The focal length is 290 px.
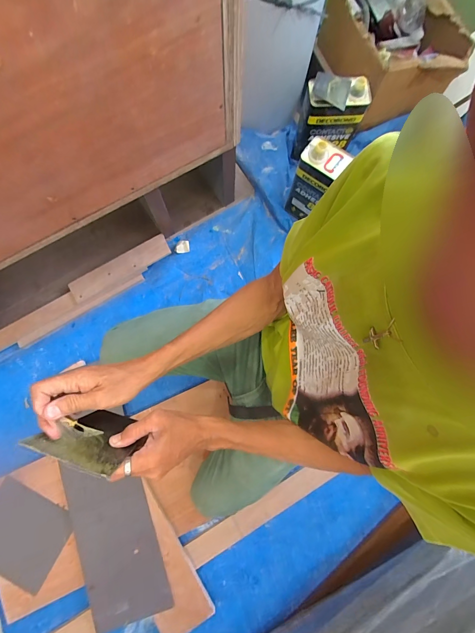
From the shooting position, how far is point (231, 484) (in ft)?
2.038

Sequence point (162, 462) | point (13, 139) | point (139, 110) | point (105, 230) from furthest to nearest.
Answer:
1. point (105, 230)
2. point (139, 110)
3. point (13, 139)
4. point (162, 462)

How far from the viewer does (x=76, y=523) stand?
0.775m

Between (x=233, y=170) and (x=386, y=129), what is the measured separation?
0.659 metres

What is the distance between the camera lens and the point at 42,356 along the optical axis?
0.863m

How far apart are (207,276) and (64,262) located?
445 mm

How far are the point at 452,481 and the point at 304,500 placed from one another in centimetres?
70.9

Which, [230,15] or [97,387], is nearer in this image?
[97,387]

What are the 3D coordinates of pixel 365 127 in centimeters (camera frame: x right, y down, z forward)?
(46.7, -68.8, 104.7)

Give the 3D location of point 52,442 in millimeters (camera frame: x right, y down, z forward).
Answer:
(-218, 148, 337)

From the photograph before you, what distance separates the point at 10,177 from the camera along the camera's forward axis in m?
0.469

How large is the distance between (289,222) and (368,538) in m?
0.961

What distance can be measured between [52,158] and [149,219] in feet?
1.530

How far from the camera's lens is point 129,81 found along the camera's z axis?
17.35 inches

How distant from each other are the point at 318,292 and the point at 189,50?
45.3 centimetres

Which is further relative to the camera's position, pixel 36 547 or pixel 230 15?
pixel 36 547

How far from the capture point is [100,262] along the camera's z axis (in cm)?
94.4

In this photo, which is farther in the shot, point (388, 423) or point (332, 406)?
point (332, 406)

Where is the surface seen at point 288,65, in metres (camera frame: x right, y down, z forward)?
(0.159, -0.787, 0.902)

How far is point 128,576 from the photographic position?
73.1cm

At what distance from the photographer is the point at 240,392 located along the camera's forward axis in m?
0.569

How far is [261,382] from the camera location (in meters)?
0.554

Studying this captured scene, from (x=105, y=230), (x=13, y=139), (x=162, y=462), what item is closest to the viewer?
(x=162, y=462)
